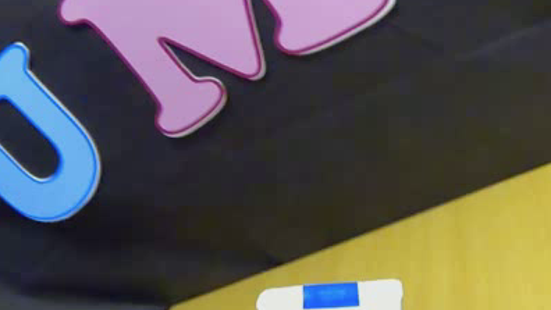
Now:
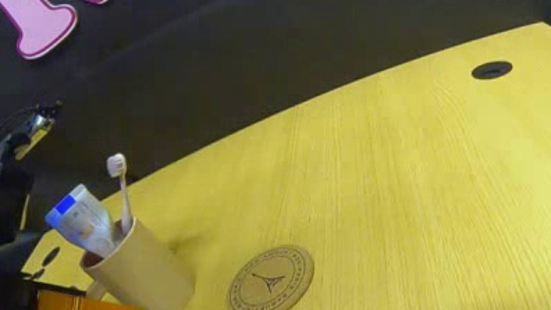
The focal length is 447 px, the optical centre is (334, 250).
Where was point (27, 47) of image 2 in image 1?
[168, 124]
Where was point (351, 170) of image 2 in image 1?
[547, 291]
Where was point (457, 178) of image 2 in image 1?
out of view
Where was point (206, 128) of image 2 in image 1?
[365, 217]
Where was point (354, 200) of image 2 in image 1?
out of view
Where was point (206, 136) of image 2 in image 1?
[365, 226]
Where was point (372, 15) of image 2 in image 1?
[546, 104]
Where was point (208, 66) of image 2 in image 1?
[372, 154]
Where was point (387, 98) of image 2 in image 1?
out of view
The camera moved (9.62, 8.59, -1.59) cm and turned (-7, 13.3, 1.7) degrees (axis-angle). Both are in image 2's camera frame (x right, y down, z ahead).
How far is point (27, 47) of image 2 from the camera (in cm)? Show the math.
In image 1: (168, 124)
Lens distortion: too large to triangulate
Depth by eye ≈ 49.0 cm
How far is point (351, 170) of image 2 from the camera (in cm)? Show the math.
In image 1: (547, 291)
Lens distortion: too large to triangulate
Depth by eye ≈ 47.1 cm
